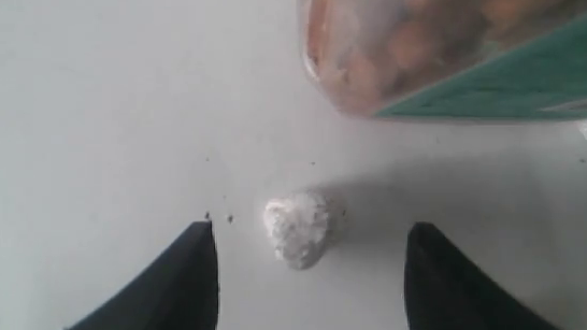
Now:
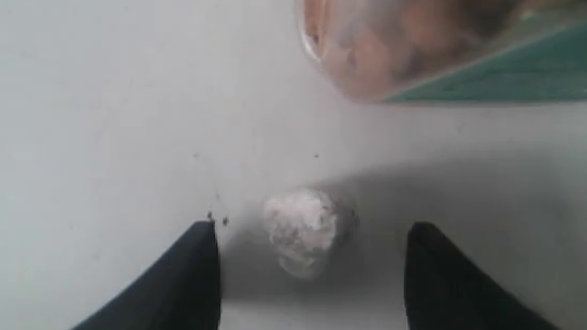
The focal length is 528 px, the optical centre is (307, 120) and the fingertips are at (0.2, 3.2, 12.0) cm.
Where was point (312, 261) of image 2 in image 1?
[306, 253]
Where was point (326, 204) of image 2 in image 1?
[320, 203]
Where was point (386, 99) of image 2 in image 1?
[375, 114]
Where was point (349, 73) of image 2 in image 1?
[344, 90]
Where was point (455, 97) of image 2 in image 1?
[433, 113]
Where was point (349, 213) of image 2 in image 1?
[341, 211]
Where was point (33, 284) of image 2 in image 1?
[61, 268]
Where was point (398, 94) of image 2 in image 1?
[385, 108]
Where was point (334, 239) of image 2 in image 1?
[326, 233]
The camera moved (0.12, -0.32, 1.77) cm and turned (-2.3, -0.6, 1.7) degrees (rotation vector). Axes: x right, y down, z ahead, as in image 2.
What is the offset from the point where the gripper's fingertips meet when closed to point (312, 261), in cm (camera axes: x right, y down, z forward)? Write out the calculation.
Match in image 1: (306, 253)
Lens distortion: small
Corrected for the turn = (306, 253) rotated by (2.3, 0.6, -1.7) degrees = (315, 231)
Disparity in y = 231 − 261 = -30 px
Pixels from centre = 231 − 120 = 111 px
Depth = (focal length × move down − pixels from centre × move ahead) ÷ disparity = (528 × (-0.32) − 111 × 1.77) ÷ (-30) = (-168.96 − 196.47) ÷ (-30) = -365.43 ÷ (-30) = 12.2 cm
Right of the camera = (x − centre x) × depth ÷ focal length = (312 − 307) × 12.2 ÷ 528 = 0.1 cm
Down from the camera = (y − centre y) × depth ÷ focal length = (261 − 120) × 12.2 ÷ 528 = 3.3 cm
From the fingertips = (right, down, depth) − fingertips = (0.1, 3.3, 12.2) − (0.2, 3.2, 12.0) = (-0.1, 0.1, 0.2) cm
Between the fingers? yes
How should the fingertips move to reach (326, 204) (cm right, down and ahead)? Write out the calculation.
Match in image 1: (320, 203)
Lens distortion: small
Corrected for the turn = (320, 203) rotated by (2.3, 0.6, -1.7) degrees = (328, 181)
Disparity in y = 181 − 204 = -23 px
Pixels from centre = 181 − 120 = 61 px
Depth = (focal length × move down − pixels from centre × move ahead) ÷ disparity = (528 × (-0.32) − 61 × 1.77) ÷ (-23) = (-168.96 − 107.97) ÷ (-23) = -276.93 ÷ (-23) = 12.0 cm
Right of the camera = (x − centre x) × depth ÷ focal length = (326 − 307) × 12.0 ÷ 528 = 0.4 cm
Down from the camera = (y − centre y) × depth ÷ focal length = (204 − 120) × 12.0 ÷ 528 = 1.9 cm
From the fingertips = (right, down, depth) − fingertips = (0.4, 1.9, 12.0) − (0.2, 3.2, 12.0) = (0.2, -1.3, 0.0) cm
Between the fingers? maybe
